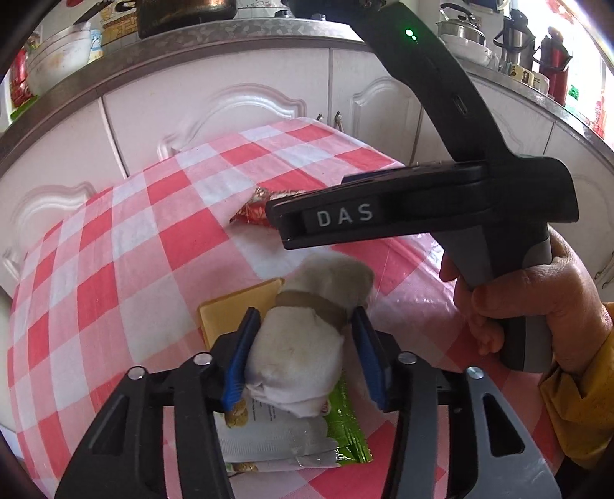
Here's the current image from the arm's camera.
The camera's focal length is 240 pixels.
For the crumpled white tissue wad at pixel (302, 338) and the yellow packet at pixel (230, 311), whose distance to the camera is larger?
The yellow packet is further.
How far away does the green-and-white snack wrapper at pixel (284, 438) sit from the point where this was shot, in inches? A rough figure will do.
The depth is 4 in.
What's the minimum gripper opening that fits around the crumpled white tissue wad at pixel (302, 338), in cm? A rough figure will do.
Around 4 cm across.
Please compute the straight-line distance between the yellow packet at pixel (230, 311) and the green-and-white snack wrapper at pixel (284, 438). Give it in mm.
It's about 79 mm.
